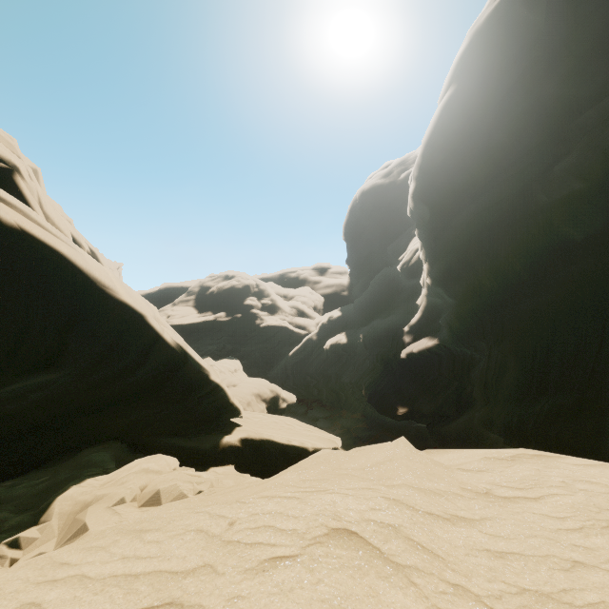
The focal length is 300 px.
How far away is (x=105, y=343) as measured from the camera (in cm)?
807

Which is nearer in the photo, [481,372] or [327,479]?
[327,479]

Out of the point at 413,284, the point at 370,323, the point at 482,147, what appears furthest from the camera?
the point at 370,323

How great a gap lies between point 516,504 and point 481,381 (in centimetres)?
2328

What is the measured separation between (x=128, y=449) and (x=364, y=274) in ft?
237

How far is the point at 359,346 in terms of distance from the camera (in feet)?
151

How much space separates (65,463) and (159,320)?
459 centimetres

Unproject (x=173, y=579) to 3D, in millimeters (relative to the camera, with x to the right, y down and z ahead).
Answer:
(-553, 1165, 1288)

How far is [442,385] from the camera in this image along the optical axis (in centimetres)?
2972

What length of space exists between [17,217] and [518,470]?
9.53 metres

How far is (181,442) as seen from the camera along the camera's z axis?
10.7 meters

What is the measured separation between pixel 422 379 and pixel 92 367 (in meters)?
31.1

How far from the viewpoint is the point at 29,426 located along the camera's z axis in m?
8.80

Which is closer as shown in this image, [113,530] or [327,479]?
[113,530]

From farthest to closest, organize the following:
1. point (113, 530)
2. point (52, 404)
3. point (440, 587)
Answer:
point (52, 404) → point (113, 530) → point (440, 587)

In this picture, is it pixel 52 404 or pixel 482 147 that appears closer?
pixel 52 404

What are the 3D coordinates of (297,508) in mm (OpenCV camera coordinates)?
(-41, 1174, 1751)

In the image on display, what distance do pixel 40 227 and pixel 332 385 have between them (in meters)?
46.6

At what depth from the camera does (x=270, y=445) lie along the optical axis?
1226cm

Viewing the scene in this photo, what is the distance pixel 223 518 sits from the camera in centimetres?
171

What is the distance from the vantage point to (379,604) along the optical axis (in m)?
1.20

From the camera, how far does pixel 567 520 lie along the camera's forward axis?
1.93 metres

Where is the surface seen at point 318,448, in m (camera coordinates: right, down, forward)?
(0.60, 6.32, 13.35)
